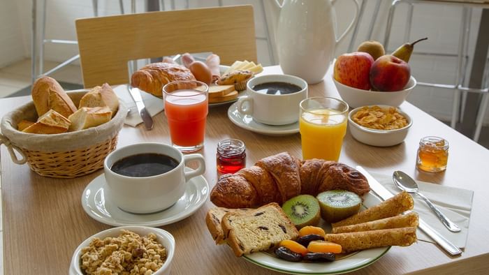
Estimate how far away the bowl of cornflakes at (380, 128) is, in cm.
109.7
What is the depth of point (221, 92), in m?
1.251
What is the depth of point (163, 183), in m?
0.798
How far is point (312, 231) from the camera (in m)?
0.735
